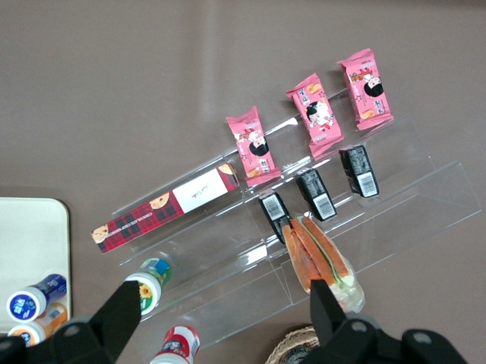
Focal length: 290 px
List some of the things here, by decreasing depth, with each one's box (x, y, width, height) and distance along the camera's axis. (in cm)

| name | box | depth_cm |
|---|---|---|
| white tray | [0, 197, 71, 136] | 55.8 |
| wicker basket | [265, 326, 54, 38] | 51.3 |
| plastic bottle | [8, 303, 60, 44] | 48.8 |
| plastic bottle | [7, 274, 60, 49] | 48.3 |
| pink snack packet | [226, 105, 55, 82] | 47.0 |
| pink snack packet | [286, 74, 57, 84] | 46.5 |
| pink snack packet | [337, 49, 56, 81] | 46.2 |
| red plaid cookie box | [92, 163, 147, 90] | 43.3 |
| plastic bottle | [125, 258, 47, 57] | 41.4 |
| small black box | [259, 190, 32, 54] | 40.2 |
| small black box | [296, 168, 40, 53] | 39.8 |
| small black box | [339, 145, 40, 53] | 39.7 |
| plastic bottle | [150, 326, 50, 38] | 36.8 |
| wrapped sandwich | [282, 217, 82, 95] | 32.9 |

